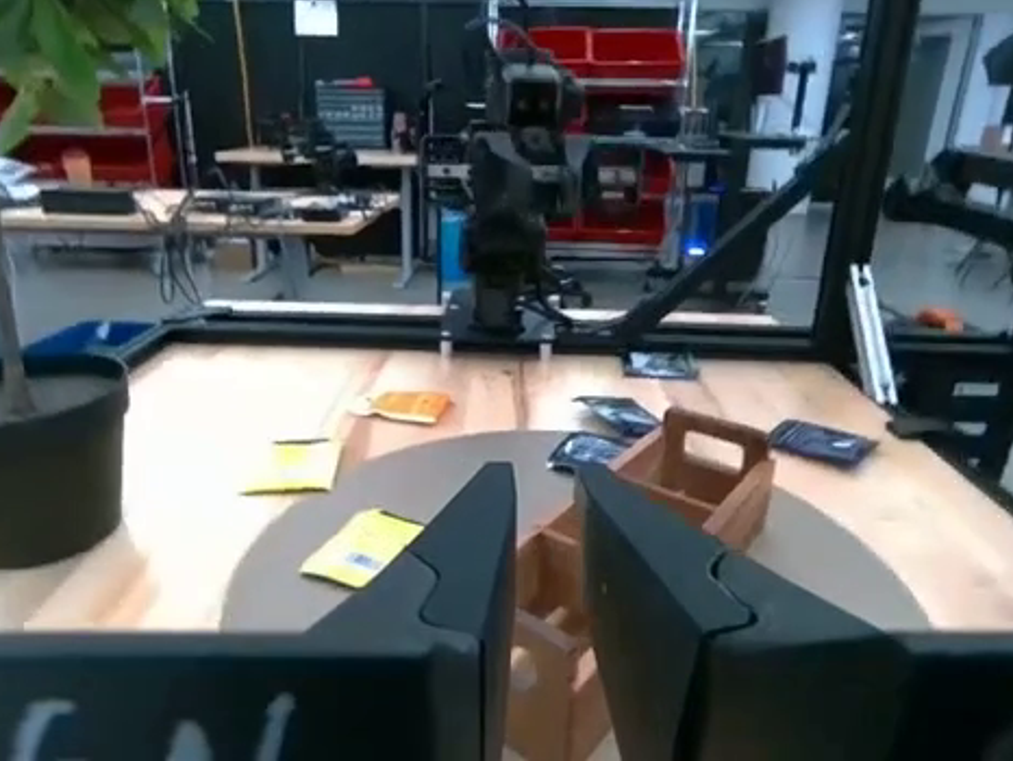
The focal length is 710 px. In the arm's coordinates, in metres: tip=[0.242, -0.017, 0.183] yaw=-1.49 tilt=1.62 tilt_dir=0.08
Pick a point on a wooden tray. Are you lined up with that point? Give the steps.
Wooden tray: pixel (542, 718)
Going straight down, the gripper lands: below the picture
Error right in the picture ≈ 0.024 m
Error up in the picture ≈ 0.124 m
Picture right, in the arm's axes = (cos(yaw), sin(yaw)) = (cos(-1.49), sin(-1.49)) = (0.081, -0.997)
Picture up, in the arm's axes = (-sin(yaw), cos(yaw)) = (0.997, 0.081)
Move = error right × picture right + error up × picture up = 0.024 × (0.081, -0.997) + 0.124 × (0.997, 0.081) = (0.126, -0.014) m
New position = tip + move = (0.242, -0.017) + (0.126, -0.014) = (0.368, -0.031) m
Length of the move = √(0.126² + (-0.014)²) = 0.127 m
Lined up (within 0.02 m)? 0.127 ≥ 0.02, so no
